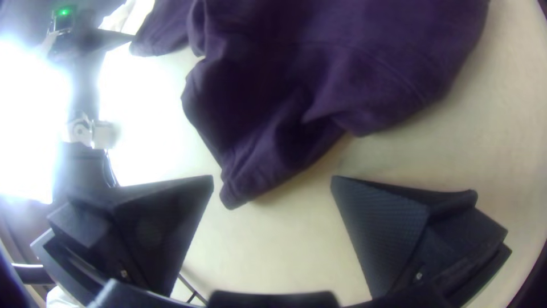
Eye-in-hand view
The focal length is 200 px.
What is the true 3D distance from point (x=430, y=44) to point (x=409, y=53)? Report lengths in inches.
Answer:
0.6 inches
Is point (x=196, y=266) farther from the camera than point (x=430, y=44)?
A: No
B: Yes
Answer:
B
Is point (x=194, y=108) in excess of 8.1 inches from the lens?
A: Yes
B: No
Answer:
B
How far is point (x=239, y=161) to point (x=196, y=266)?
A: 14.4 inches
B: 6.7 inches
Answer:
B
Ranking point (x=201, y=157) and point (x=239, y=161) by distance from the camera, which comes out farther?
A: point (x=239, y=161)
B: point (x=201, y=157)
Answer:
B
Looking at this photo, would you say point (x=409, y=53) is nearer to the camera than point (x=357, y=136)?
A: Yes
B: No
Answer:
A
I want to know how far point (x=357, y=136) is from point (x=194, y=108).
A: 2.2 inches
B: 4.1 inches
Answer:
B
